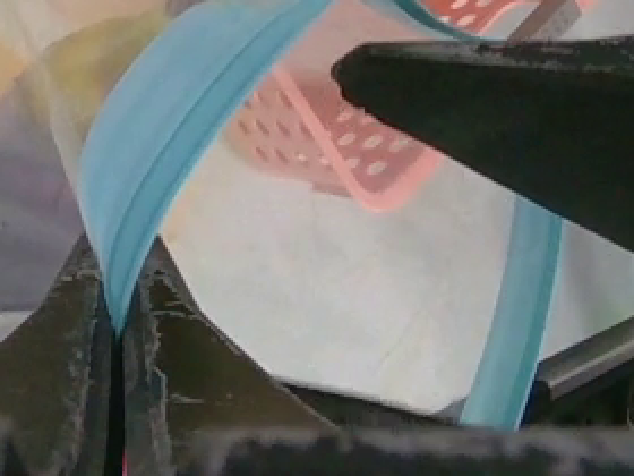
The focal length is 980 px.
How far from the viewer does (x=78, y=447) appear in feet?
0.239

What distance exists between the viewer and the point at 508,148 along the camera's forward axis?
190 mm

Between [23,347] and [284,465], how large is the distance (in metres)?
0.067

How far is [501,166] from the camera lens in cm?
19.6

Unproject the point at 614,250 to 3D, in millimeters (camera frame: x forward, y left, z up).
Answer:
(606, -167, -5)

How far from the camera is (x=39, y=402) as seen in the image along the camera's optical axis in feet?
0.269

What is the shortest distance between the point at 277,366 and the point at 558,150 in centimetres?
29.8

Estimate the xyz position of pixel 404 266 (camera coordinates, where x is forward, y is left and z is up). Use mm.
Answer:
(508, -41, -13)

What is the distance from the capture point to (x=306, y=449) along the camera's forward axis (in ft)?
0.115

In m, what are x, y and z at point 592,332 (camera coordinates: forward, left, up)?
(0.598, -0.151, -0.051)

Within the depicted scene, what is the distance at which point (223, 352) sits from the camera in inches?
3.84

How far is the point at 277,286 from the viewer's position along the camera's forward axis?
1.517 feet

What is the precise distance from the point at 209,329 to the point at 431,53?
8.8cm

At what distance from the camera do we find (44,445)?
0.072 metres

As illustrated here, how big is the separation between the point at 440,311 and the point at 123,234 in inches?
16.44

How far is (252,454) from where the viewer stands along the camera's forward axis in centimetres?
3.5
